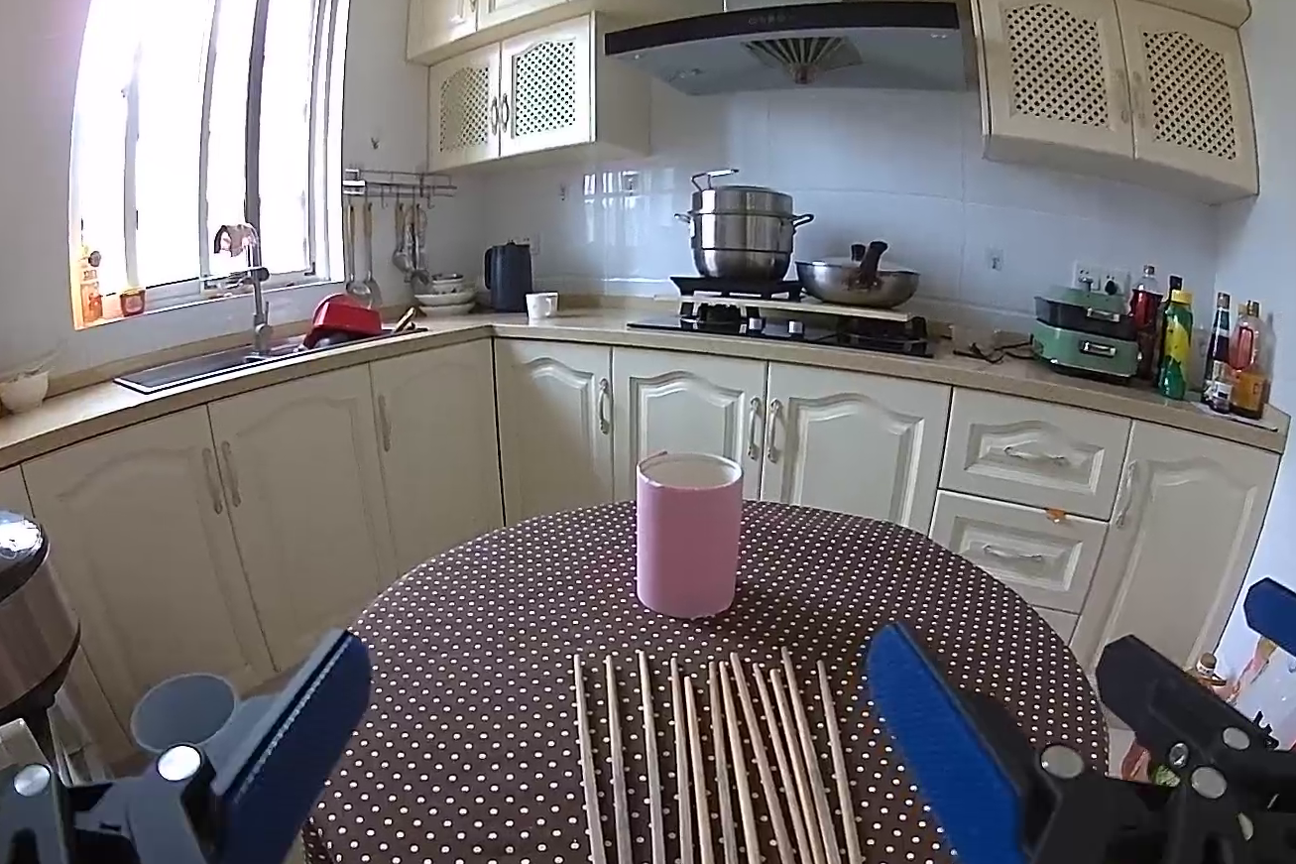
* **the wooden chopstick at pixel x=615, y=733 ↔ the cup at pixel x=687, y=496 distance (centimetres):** 18
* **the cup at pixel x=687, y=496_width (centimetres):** 8
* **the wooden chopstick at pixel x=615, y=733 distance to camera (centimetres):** 34
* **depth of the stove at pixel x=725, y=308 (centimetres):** 158
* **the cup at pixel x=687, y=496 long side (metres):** 0.14
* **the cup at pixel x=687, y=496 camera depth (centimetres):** 44
